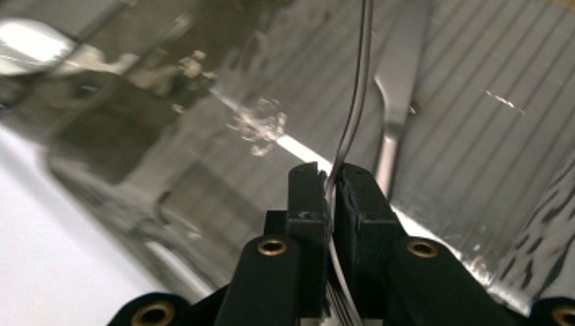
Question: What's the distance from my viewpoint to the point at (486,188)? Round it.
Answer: 7 in from the camera.

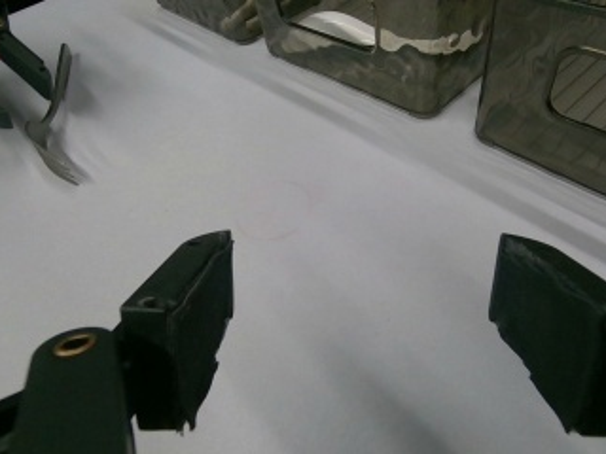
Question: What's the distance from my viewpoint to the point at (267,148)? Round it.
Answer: 9 in from the camera.

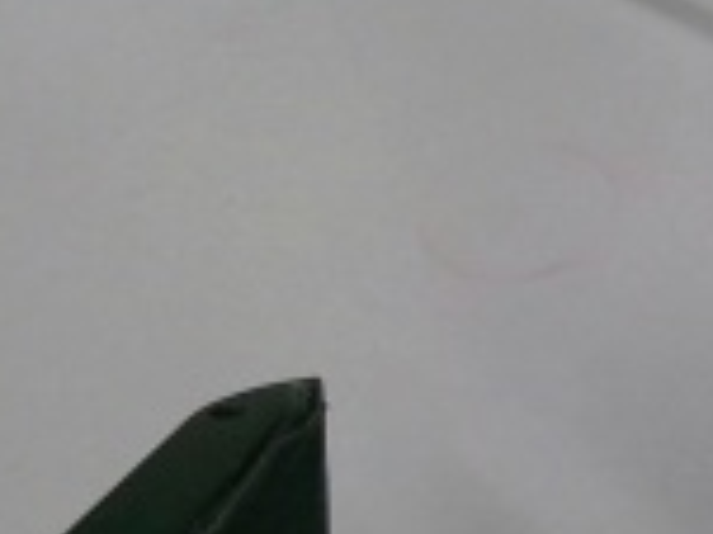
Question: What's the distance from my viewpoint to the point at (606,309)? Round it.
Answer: 7 in from the camera.

